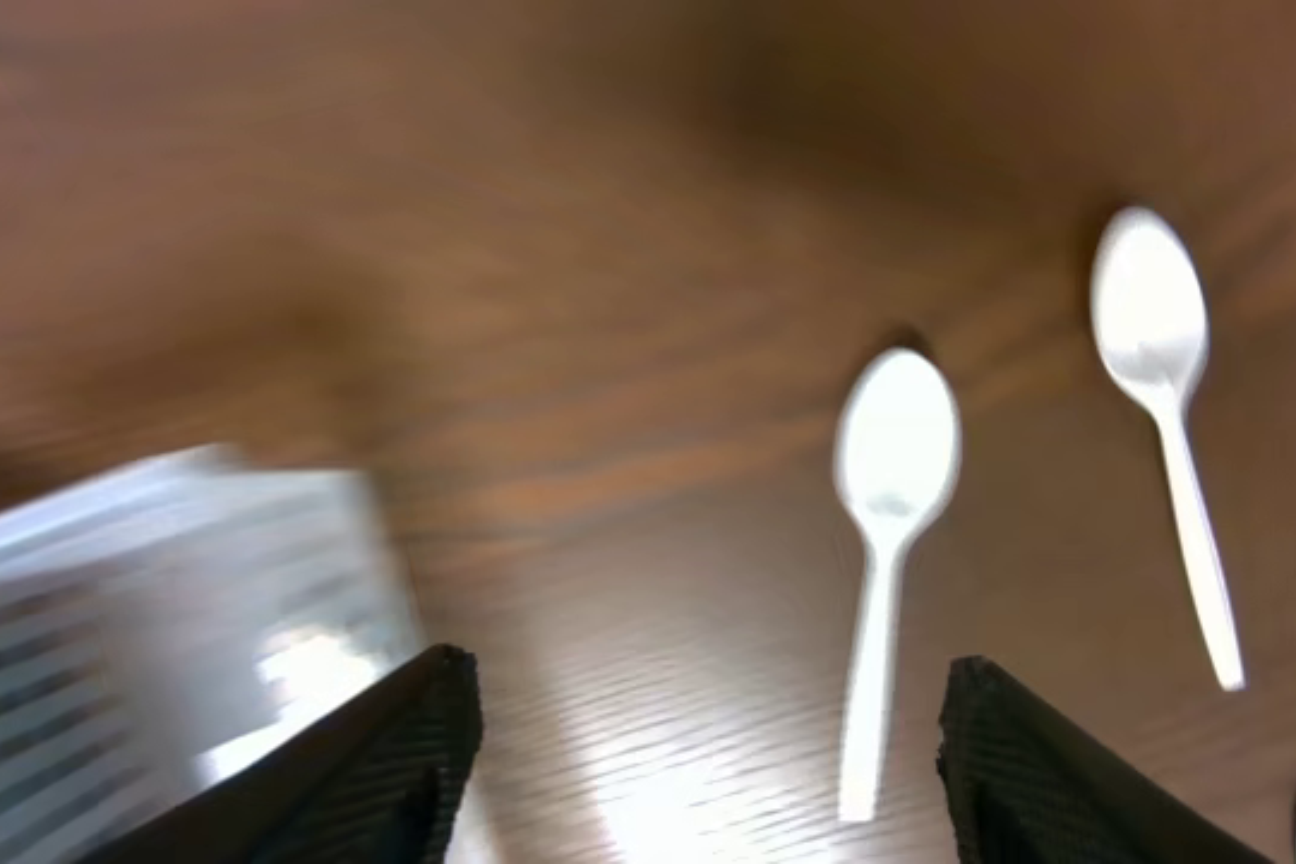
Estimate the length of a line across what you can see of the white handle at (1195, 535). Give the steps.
True size ≈ 10.2 cm
Opposite edges: (1165, 414), (1233, 689)
Size in pixels = sqrt((1233 - 1165)^2 + (689 - 414)^2) = 283 px
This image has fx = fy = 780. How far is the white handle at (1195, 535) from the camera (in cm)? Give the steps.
Depth = focal length * true size / size in pixels = 780 * 10.2 / 283 = 28.1 cm
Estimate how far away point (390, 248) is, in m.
0.280
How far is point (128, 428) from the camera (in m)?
0.285
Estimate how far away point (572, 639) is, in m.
0.283
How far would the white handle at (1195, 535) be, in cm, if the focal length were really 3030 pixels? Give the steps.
Depth = focal length * true size / size in pixels = 3030 * 10.2 / 283 = 109.2 cm
